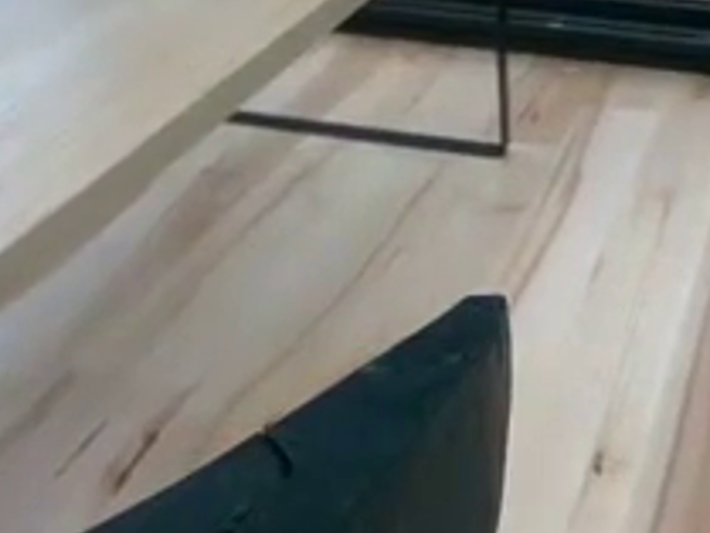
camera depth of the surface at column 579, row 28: 64 cm
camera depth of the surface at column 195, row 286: 49 cm
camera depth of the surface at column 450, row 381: 9 cm
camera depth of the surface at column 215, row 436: 41 cm
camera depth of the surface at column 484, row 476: 10 cm
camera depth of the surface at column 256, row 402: 43 cm
